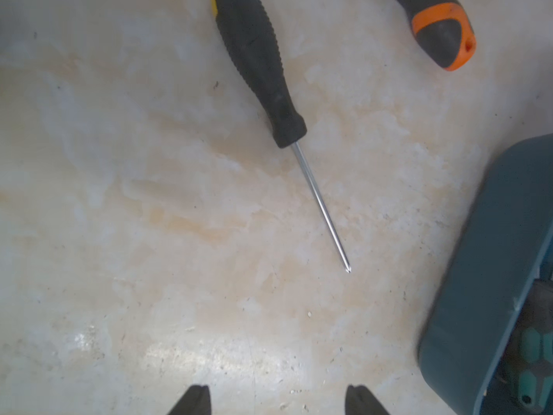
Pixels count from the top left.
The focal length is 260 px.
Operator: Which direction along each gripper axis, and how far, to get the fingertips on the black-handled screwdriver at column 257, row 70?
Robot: left: 7 mm / up: 102 mm / forward: 105 mm
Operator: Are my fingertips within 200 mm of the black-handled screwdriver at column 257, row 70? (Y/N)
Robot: Y
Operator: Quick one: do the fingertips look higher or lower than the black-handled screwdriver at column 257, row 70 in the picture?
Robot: lower
